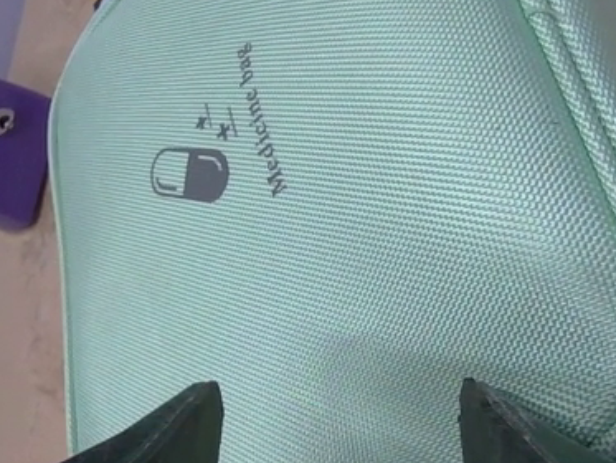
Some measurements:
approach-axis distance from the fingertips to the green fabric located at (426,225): 3 cm
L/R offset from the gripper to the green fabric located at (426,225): 2 cm to the right
